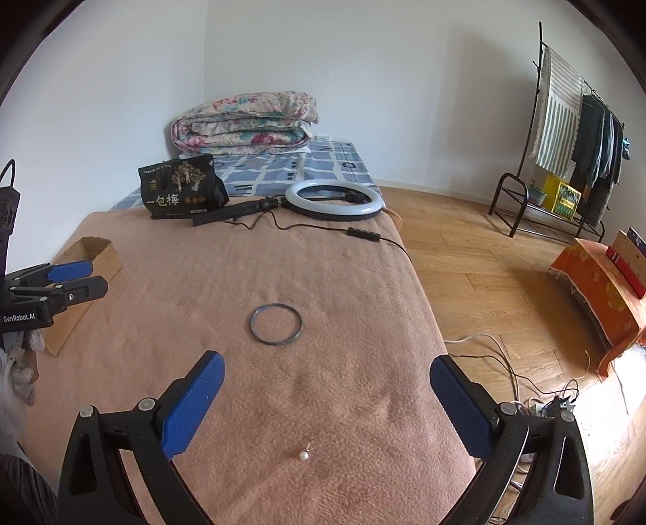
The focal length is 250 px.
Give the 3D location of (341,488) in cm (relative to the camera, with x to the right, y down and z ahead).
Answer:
(1.6, 20.0, 17.6)

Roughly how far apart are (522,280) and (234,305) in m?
1.30

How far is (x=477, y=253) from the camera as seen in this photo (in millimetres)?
1122

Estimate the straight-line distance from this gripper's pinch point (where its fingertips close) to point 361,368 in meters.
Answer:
0.18

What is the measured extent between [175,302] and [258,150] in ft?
3.32

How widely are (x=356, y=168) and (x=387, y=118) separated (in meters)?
0.78

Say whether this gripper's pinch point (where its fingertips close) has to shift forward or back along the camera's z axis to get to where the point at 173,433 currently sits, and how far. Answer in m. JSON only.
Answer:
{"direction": "back", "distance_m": 0.071}

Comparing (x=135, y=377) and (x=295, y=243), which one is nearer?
(x=135, y=377)

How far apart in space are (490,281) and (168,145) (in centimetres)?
174.2

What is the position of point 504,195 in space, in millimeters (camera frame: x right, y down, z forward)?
(1481, -699, 1570)

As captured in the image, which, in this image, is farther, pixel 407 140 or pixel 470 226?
pixel 407 140

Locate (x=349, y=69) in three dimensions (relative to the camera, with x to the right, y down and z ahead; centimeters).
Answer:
(15.4, -132.6, 114.1)

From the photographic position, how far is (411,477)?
18.2 centimetres

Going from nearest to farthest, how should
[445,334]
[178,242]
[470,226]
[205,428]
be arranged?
1. [205,428]
2. [178,242]
3. [445,334]
4. [470,226]

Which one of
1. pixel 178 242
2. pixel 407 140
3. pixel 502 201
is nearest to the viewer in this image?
pixel 178 242

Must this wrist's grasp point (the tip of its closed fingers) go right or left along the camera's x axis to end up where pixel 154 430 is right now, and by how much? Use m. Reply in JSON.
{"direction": "left", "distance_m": 0.054}

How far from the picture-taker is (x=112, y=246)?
1.176ft

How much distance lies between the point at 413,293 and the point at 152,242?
55.7 centimetres

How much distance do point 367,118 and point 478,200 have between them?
1133 millimetres

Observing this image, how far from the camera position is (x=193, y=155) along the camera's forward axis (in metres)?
1.04

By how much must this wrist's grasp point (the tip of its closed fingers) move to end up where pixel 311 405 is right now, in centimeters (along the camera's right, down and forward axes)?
(-1.6, 9.8, 11.4)

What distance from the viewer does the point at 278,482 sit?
0.18 meters

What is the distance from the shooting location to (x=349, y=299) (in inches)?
14.53

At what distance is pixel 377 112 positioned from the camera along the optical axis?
1339mm

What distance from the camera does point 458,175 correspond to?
159.4 cm

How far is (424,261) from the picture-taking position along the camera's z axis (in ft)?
3.36

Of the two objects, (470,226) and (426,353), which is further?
(470,226)
